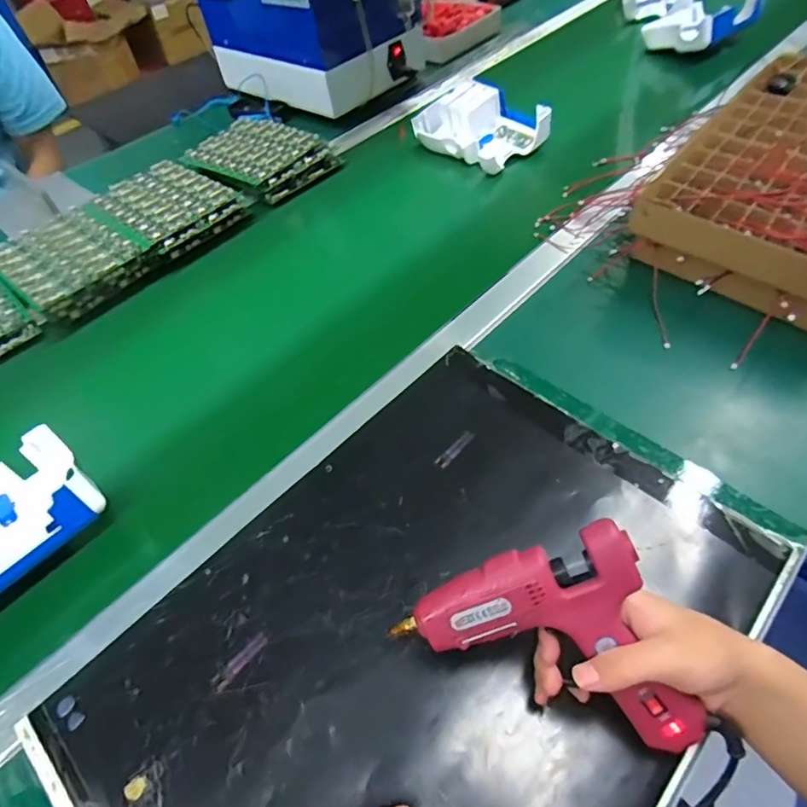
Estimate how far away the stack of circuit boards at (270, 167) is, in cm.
84.6
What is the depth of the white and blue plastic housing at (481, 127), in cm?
82.7
